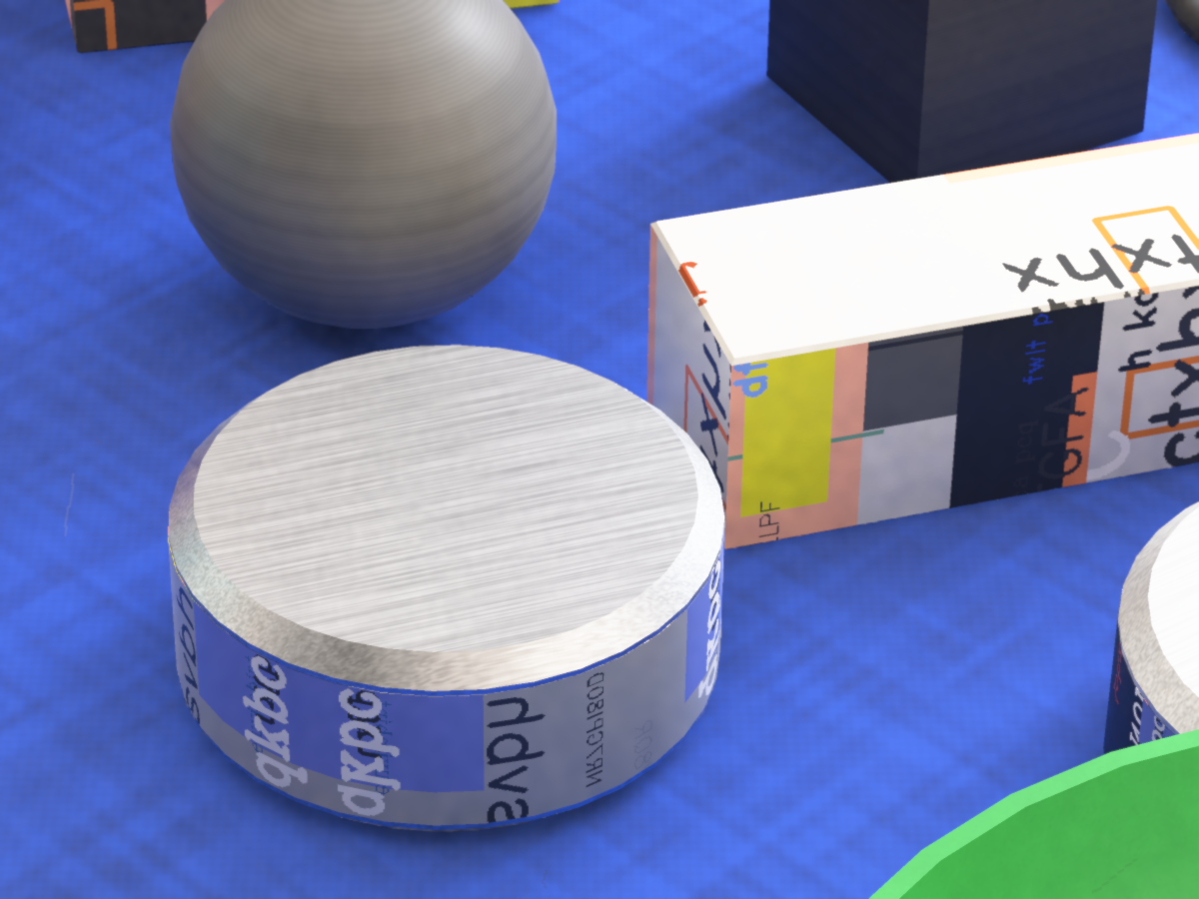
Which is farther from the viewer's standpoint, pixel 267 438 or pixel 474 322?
pixel 474 322

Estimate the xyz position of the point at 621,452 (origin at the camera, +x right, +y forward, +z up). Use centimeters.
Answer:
(0.3, 63.4, -0.1)

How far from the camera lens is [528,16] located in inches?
31.77

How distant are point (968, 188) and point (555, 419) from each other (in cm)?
9.2

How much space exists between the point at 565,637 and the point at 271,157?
12.1 centimetres

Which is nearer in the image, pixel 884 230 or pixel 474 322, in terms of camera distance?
pixel 884 230

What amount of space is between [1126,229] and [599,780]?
0.139 meters

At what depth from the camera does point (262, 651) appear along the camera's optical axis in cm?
60.2

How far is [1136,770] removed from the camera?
21.24 inches

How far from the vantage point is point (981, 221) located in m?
0.681

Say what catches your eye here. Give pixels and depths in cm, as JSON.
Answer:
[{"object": "can", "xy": [447, 587], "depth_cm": 60.7}]

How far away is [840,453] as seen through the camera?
2.185ft

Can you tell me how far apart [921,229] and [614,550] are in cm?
9.7

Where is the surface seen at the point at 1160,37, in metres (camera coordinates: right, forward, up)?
(0.110, 0.803, 0.081)

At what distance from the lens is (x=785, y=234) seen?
2.222 ft

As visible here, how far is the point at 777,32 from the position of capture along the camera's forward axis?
780 mm

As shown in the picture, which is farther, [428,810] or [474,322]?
[474,322]

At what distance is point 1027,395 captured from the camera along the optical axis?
0.671 meters
